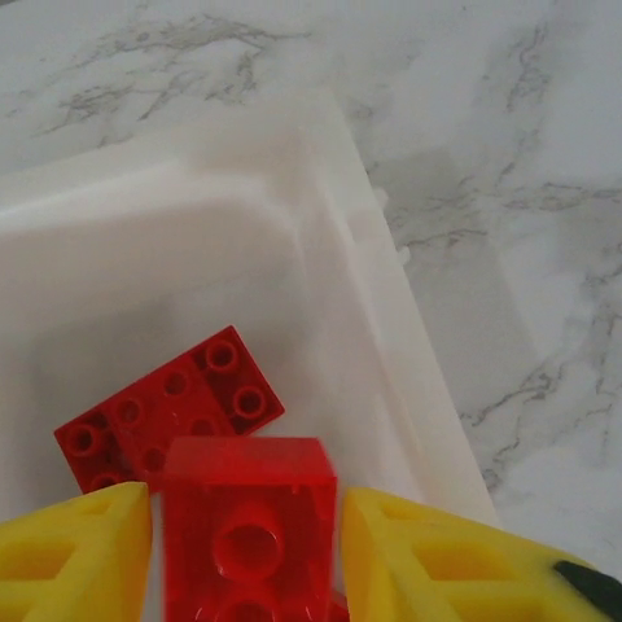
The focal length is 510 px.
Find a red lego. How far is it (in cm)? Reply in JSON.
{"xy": [248, 502], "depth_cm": 8.6}
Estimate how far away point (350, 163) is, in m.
0.110
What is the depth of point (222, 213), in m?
0.132
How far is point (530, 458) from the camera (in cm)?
16.3
